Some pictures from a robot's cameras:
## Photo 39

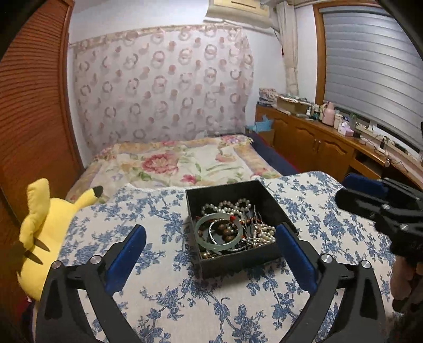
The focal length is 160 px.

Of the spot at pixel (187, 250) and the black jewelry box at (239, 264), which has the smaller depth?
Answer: The black jewelry box at (239, 264).
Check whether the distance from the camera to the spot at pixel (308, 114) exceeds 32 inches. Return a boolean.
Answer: True
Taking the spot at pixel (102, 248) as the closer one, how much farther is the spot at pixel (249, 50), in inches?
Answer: 54.8 inches.
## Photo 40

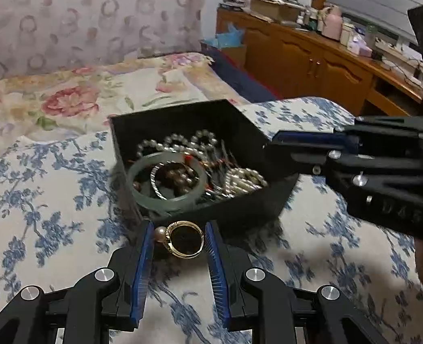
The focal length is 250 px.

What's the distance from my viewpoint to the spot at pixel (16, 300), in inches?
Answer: 2.1 inches.
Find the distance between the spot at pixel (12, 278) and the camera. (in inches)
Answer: 5.5 inches.
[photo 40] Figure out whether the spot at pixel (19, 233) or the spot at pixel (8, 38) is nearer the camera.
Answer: The spot at pixel (19, 233).
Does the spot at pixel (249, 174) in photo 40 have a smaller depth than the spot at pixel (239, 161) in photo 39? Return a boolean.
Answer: True
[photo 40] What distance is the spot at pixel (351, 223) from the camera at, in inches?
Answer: 9.1 inches.
